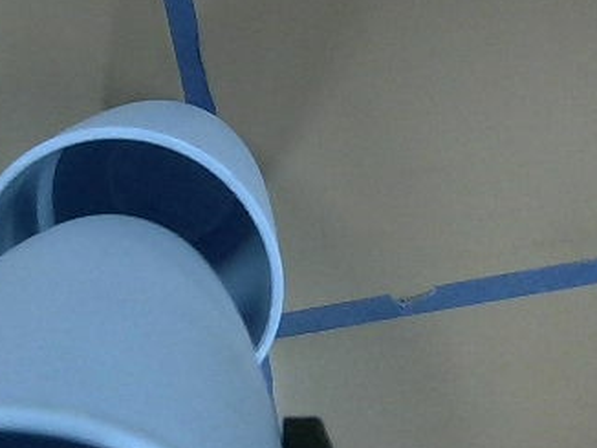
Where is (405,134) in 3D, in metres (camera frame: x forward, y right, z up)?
(0.300, 0.037, 0.032)

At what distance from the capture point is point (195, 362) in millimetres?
142

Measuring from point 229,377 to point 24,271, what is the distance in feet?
0.145

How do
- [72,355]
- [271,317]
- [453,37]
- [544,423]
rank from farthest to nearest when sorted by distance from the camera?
[544,423] → [453,37] → [271,317] → [72,355]

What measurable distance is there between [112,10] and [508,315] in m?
0.180

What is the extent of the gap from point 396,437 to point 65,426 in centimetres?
23.8

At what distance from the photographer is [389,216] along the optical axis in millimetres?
309

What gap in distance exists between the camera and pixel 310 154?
0.301m

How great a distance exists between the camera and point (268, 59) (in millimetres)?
291

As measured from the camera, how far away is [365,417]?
0.334 meters

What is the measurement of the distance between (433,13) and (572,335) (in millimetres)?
130

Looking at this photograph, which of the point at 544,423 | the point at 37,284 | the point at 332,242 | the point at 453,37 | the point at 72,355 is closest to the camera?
the point at 72,355

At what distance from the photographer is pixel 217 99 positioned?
0.965 feet

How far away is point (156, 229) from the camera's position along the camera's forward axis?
197 mm

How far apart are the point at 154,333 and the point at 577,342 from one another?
22.3 cm

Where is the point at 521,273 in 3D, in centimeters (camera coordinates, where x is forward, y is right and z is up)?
(31.7, 8.0, -1.7)

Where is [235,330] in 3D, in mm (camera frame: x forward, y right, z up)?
(174, -13, -22)

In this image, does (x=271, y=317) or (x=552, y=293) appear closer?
(x=271, y=317)

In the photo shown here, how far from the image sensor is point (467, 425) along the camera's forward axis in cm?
33.5

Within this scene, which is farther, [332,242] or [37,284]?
[332,242]

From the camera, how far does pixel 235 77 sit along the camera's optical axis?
0.959 feet

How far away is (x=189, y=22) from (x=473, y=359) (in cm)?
16.2

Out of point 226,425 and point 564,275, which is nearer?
point 226,425
